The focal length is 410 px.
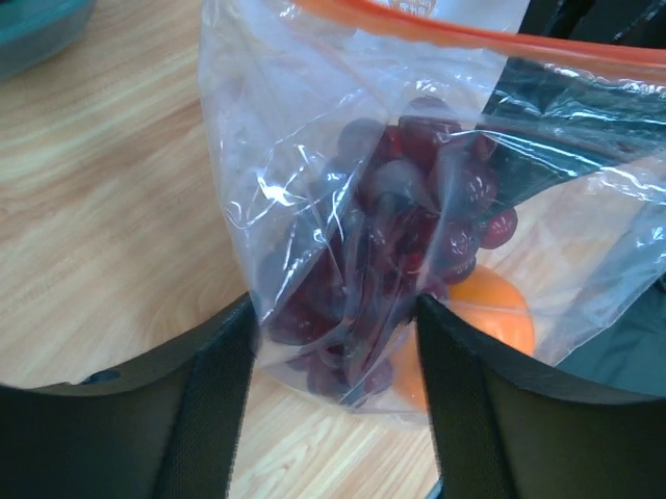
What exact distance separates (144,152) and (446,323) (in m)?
0.182

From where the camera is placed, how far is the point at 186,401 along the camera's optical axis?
8.2 centimetres

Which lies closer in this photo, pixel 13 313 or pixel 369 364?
pixel 369 364

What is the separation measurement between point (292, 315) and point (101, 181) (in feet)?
0.443

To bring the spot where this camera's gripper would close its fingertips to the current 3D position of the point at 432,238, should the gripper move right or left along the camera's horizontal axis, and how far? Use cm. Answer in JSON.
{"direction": "right", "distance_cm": 3.1}

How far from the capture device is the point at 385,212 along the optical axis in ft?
0.443

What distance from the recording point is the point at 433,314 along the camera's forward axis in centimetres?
12.8

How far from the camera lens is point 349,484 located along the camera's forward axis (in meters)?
0.232

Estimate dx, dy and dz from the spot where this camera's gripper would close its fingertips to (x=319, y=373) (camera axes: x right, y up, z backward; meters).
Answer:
(-0.006, -0.025, -0.003)

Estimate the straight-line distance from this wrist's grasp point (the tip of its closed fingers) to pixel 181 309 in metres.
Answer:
0.102

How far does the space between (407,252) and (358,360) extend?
0.043 meters

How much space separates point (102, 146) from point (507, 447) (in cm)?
22.2

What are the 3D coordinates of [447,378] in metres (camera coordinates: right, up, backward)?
(0.029, -0.034, -0.109)

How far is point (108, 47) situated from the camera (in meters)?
0.214

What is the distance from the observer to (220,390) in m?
0.103

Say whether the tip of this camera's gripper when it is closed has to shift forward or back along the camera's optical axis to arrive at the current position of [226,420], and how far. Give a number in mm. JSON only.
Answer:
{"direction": "back", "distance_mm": 40}

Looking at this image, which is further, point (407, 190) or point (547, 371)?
point (407, 190)

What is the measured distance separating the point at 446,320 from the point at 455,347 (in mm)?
17

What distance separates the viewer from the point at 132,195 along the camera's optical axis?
0.209m

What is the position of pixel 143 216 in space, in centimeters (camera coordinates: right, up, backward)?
(-10.2, 1.9, -20.9)

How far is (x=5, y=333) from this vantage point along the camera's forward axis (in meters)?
0.181

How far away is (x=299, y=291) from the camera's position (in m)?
0.142

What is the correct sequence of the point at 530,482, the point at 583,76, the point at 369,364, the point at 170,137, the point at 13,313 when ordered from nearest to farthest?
the point at 530,482 < the point at 583,76 < the point at 369,364 < the point at 13,313 < the point at 170,137

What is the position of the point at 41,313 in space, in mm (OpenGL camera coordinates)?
(-139, -28, -187)

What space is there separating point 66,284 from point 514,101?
0.206 m

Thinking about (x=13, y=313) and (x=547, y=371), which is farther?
(x=13, y=313)

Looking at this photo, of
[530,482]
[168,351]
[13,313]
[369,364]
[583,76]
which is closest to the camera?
[530,482]
